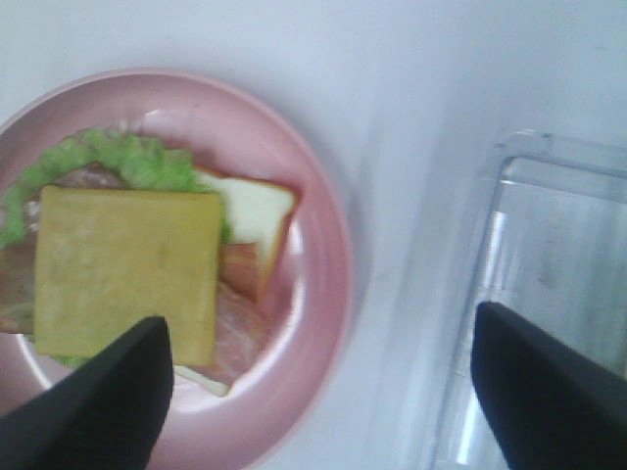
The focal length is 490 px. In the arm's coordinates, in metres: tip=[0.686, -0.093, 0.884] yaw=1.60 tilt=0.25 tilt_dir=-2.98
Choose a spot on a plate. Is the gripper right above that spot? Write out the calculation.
Plate: pixel (236, 136)
Going straight down, the gripper lands at: (316, 247)
Offset right in the picture ≈ -0.043 m
Offset up in the picture ≈ 0.058 m
Picture right, in the arm's axes = (cos(yaw), sin(yaw)) = (cos(1.60), sin(1.60)) = (-0.029, 1.000)
Picture up, in the arm's axes = (-sin(yaw), cos(yaw)) = (-1.000, -0.029)
Move = offset right × picture right + offset up × picture up = -0.043 × (-0.029, 1.000) + 0.058 × (-1.000, -0.029) = (-0.057, -0.045) m
Goal = tip + move = (0.686, -0.093) + (-0.057, -0.045) = (0.629, -0.138) m
Length of the move = √((-0.057)² + (-0.045)²) = 0.073 m
Lined up (within 0.02 m)? 0.073 ≥ 0.02, so no
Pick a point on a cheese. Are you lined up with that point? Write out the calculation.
Cheese: pixel (124, 257)
Going straight down, the gripper lands at: (316, 247)
Offset right in the picture ≈ -0.090 m
Offset up in the picture ≈ 0.000 m
Picture right, in the arm's axes = (cos(yaw), sin(yaw)) = (cos(1.60), sin(1.60)) = (-0.029, 1.000)
Picture up, in the arm's axes = (-sin(yaw), cos(yaw)) = (-1.000, -0.029)
Move = offset right × picture right + offset up × picture up = -0.090 × (-0.029, 1.000) + 0.000 × (-1.000, -0.029) = (0.003, -0.090) m
Goal = tip + move = (0.686, -0.093) + (0.003, -0.090) = (0.689, -0.183) m
Length of the move = √(0.003² + (-0.090)²) = 0.090 m
Lined up (within 0.02 m)? 0.090 ≥ 0.02, so no
